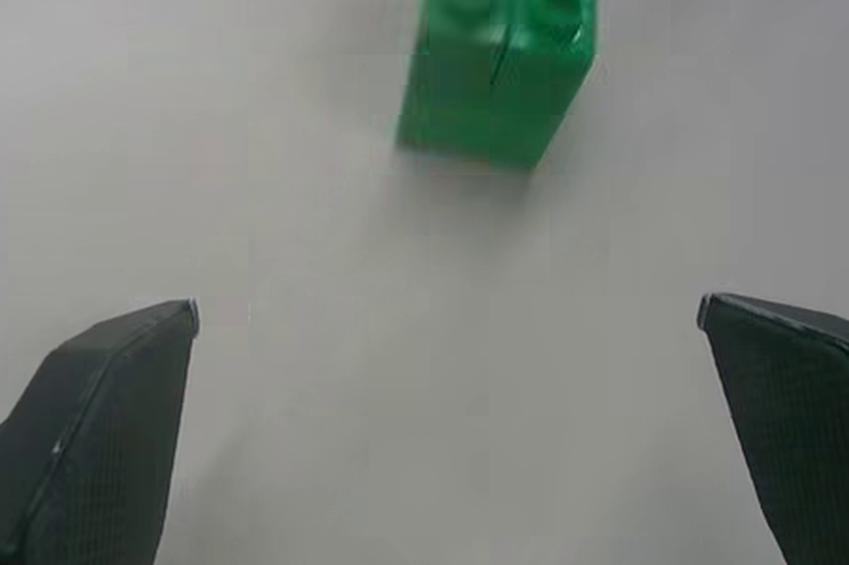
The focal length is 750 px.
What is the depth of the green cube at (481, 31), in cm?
13.1
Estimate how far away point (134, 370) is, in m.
0.078
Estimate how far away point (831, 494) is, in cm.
7.4
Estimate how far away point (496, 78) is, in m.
0.138
